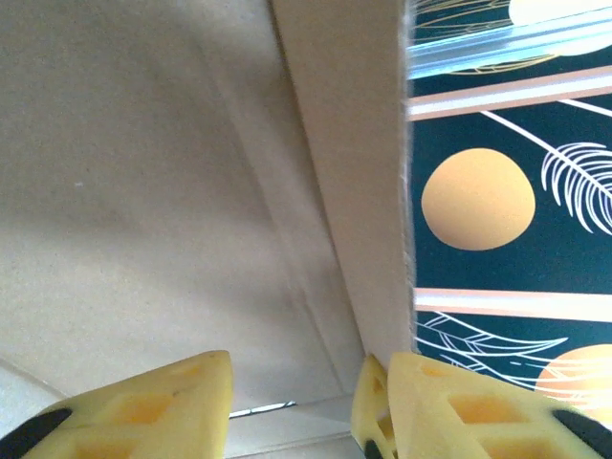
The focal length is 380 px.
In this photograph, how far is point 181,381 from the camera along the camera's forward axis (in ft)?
0.245

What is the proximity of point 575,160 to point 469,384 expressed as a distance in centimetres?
67.5

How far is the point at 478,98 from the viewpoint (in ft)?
2.135

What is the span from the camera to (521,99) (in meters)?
0.625

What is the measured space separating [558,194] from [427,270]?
0.241 metres

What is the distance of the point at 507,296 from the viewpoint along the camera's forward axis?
2.079 ft

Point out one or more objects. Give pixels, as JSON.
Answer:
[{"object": "folded cardboard strip", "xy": [343, 143]}]

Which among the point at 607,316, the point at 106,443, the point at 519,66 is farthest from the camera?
the point at 519,66

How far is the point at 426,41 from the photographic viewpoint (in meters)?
0.642

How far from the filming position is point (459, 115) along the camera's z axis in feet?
2.177

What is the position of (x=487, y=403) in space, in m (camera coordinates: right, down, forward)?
(0.035, 0.033, 0.072)

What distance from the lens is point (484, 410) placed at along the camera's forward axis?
0.072 metres

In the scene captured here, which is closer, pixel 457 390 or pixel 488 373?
pixel 457 390

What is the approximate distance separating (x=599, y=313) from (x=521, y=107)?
13.78 inches

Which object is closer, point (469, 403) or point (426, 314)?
point (469, 403)

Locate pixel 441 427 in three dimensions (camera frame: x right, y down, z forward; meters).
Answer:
(0.023, 0.032, 0.062)

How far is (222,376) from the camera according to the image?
0.083 m

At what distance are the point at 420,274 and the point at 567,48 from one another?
435 mm
